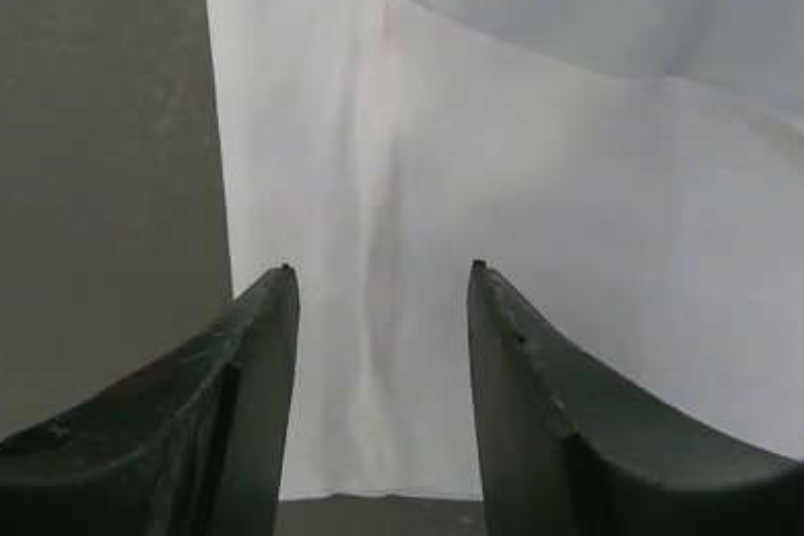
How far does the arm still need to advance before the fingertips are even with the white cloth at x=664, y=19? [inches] 1.8 inches ahead.
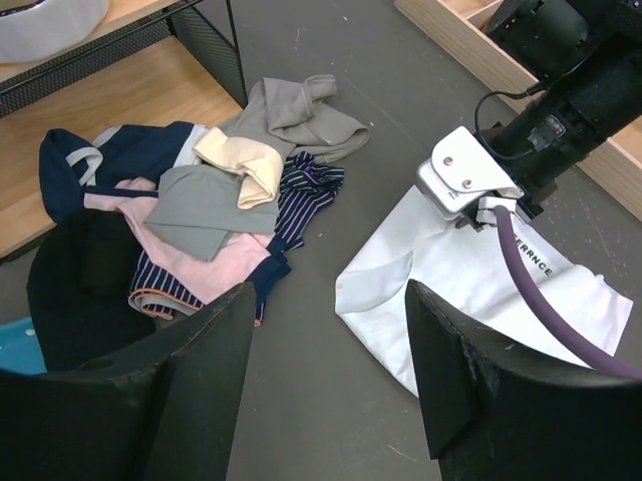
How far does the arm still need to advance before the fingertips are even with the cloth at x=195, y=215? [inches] 6.6 inches ahead.
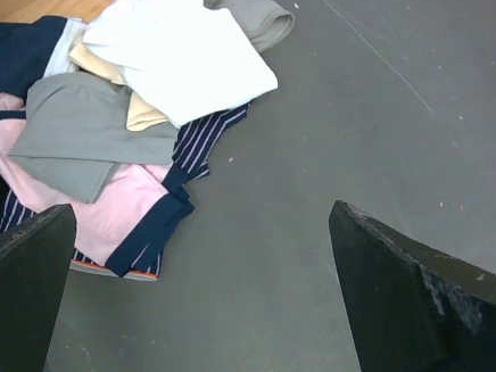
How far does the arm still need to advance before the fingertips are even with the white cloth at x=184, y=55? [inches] 7.5 inches ahead.
